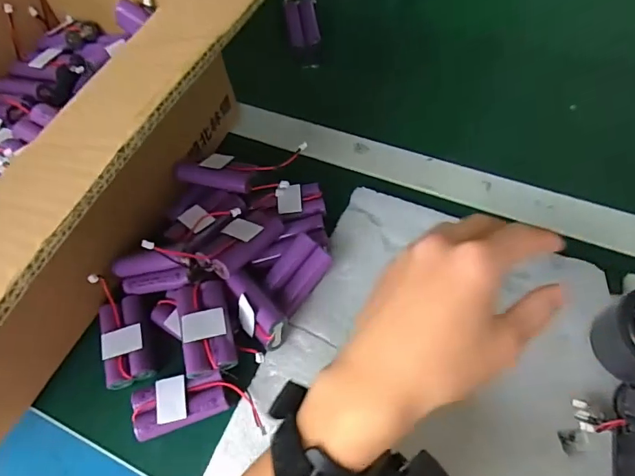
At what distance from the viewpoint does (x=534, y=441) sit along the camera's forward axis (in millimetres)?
307

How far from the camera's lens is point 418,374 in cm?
21.4

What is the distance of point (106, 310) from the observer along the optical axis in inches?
14.60

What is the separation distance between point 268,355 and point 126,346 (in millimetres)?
108

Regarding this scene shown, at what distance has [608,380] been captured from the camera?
1.020ft

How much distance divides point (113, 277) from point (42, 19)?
0.991 feet

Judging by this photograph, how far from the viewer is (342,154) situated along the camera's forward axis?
45.1cm

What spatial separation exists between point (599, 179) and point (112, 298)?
20.93 inches

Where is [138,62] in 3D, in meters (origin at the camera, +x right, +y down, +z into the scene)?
(-0.112, -0.110, 0.287)

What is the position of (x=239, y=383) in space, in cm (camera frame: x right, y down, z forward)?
(-5.7, 10.6, 33.9)

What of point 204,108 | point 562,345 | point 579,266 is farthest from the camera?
point 204,108

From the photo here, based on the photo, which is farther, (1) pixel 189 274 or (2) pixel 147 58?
(1) pixel 189 274

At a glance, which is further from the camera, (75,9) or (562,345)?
(75,9)

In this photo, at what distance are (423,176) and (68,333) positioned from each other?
32.6cm

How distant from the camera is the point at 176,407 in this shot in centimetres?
32.6

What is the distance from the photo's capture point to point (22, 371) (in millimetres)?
325

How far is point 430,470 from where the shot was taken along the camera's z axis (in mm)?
244

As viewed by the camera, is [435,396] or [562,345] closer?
[435,396]

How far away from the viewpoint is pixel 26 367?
326 millimetres

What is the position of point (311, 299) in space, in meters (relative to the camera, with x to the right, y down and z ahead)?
(-0.005, 0.048, 0.361)

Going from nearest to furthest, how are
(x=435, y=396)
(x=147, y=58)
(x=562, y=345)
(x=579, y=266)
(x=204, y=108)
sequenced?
(x=435, y=396), (x=147, y=58), (x=562, y=345), (x=579, y=266), (x=204, y=108)

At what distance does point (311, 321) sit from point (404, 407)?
0.485 feet

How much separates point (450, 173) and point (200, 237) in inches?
9.16
